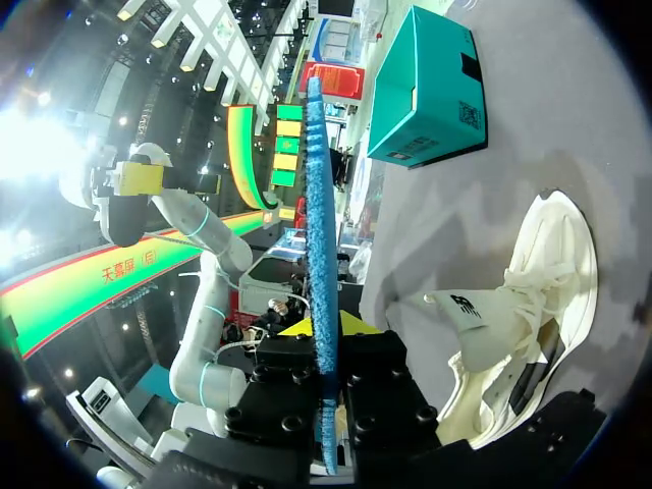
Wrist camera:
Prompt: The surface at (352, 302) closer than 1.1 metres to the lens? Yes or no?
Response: No

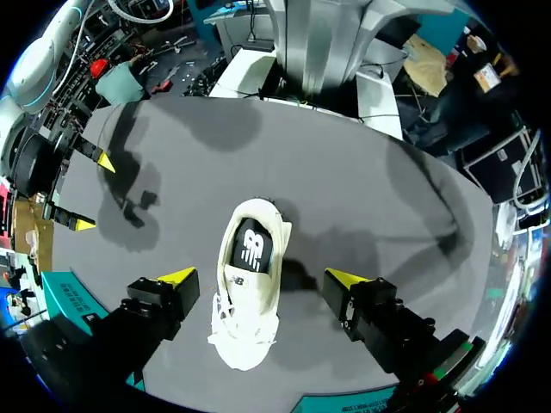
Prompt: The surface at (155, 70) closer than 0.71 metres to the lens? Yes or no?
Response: No

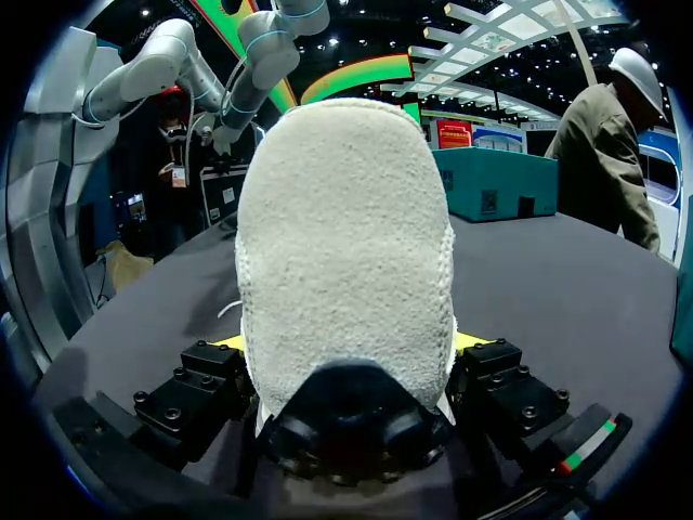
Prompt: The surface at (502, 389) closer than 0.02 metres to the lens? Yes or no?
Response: No

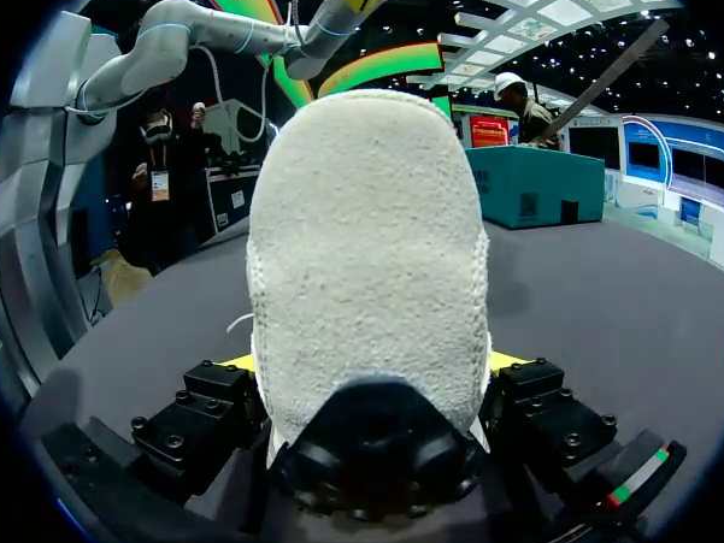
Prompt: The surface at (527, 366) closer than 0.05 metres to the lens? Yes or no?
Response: No

